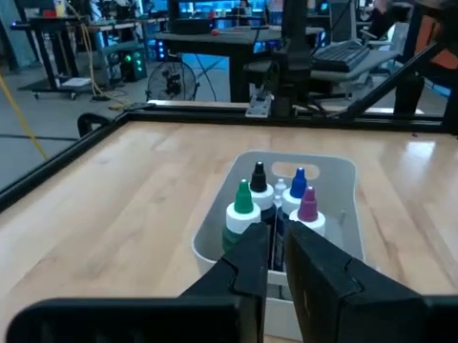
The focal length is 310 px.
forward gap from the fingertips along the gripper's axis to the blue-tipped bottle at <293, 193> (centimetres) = 15
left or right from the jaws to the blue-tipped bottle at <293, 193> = right
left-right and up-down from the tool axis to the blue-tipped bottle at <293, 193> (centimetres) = right 3 and down 5
